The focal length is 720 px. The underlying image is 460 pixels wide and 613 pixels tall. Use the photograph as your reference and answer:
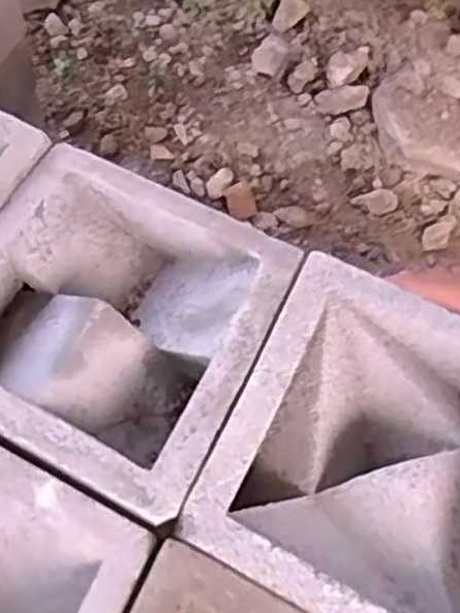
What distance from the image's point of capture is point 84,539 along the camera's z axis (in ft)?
1.324

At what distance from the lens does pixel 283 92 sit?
4.131 ft

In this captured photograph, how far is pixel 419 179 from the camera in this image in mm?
1219

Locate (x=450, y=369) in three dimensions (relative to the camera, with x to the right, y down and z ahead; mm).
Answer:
(140, 37, 496)

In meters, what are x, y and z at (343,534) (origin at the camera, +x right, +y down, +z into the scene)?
(0.064, 0.131, 0.455)

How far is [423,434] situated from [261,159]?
803 millimetres

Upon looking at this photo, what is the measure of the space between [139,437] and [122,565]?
91 millimetres

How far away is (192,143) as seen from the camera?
122.1 centimetres

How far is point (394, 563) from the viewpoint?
451 mm

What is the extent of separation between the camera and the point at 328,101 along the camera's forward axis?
1.254m

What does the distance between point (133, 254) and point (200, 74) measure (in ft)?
2.706

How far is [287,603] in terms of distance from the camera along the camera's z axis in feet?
1.306

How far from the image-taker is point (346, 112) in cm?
125.1

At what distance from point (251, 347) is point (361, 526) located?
0.390ft

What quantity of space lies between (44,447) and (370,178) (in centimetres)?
92.4

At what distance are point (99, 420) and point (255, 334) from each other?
11.2 cm

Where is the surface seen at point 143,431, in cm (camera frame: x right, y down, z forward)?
(-5.8, 7.8, 47.6)

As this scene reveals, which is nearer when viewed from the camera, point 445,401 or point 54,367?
point 54,367

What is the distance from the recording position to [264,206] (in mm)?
1207
